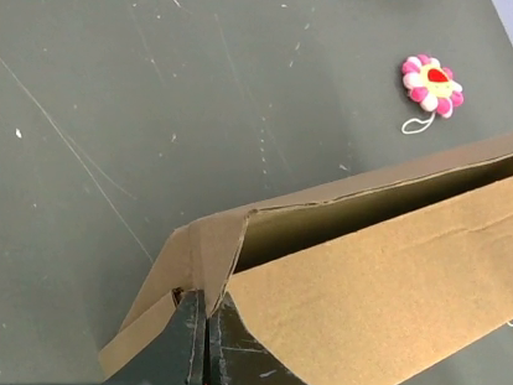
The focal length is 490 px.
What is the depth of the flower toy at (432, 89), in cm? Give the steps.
True span ~ 6.7 cm
Opposite edges: (432, 57), (432, 120)
Span in pixels = 120 - 57 = 63 px
Depth = focal length * true span / span in pixels = 490 * 6.7 / 63 = 52.1 cm
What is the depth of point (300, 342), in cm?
16.5
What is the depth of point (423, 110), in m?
0.491
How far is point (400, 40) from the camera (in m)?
0.505
